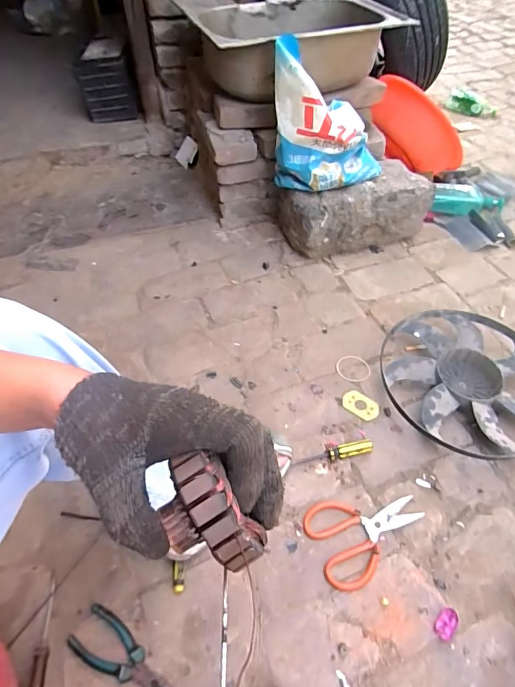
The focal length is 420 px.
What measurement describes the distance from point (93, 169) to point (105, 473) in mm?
1440

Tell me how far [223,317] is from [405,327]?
416 mm

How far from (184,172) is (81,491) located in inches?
42.61

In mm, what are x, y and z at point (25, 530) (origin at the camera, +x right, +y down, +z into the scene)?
(-391, 315, 723)

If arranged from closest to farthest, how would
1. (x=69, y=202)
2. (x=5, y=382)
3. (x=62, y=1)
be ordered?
(x=5, y=382)
(x=69, y=202)
(x=62, y=1)

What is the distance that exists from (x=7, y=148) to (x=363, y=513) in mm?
1564

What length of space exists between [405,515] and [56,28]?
107.75 inches

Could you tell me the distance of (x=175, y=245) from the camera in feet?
4.00

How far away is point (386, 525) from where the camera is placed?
709 millimetres

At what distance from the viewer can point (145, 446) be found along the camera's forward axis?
24.5 cm

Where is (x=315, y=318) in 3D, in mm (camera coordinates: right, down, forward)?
(142, -61, 1026)

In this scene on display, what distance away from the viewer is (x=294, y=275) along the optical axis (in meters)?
1.13

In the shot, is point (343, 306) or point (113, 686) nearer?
point (113, 686)

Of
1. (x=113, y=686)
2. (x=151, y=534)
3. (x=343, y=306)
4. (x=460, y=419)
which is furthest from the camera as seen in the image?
(x=343, y=306)

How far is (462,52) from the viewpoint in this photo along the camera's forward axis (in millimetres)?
2216

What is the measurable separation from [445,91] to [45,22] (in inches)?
80.75

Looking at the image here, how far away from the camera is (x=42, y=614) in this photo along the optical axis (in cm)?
63.8

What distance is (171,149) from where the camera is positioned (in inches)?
57.23

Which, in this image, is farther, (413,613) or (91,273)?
(91,273)

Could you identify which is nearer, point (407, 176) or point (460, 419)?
point (460, 419)

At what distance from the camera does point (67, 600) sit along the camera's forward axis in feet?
2.16

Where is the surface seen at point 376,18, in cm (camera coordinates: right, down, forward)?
(30.3, -82.4, 105.2)

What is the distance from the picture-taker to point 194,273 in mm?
1130
